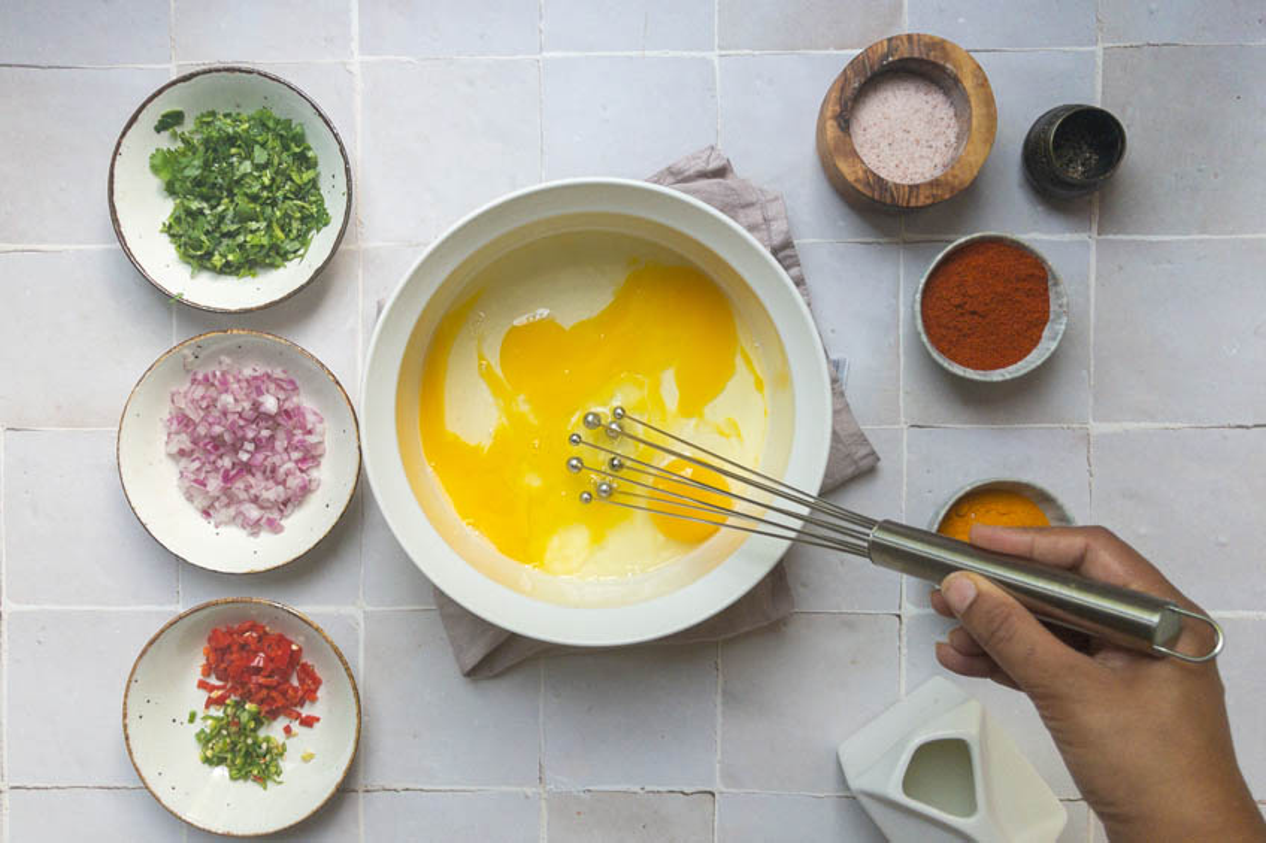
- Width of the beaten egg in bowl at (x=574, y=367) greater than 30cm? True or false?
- false
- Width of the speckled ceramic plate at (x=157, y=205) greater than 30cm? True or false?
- false
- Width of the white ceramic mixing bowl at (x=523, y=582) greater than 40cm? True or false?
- false
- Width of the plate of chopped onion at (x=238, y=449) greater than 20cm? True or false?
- false
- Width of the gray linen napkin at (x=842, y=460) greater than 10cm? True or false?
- true
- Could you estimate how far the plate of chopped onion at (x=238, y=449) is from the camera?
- 61.5cm
